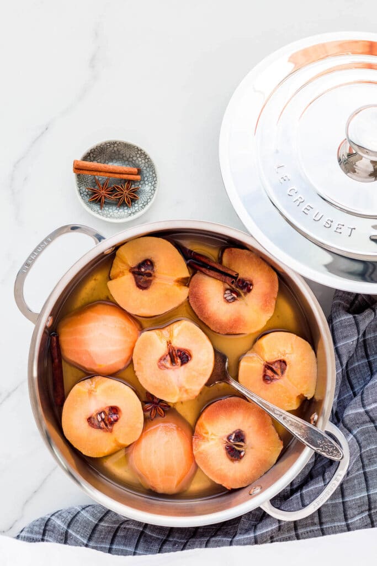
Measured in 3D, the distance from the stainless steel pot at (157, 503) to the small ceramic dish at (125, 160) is 34 cm.
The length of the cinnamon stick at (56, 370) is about 7 cm.
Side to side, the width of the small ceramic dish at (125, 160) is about 8 cm.
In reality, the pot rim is 28 cm wide.
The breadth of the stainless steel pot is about 28 cm.
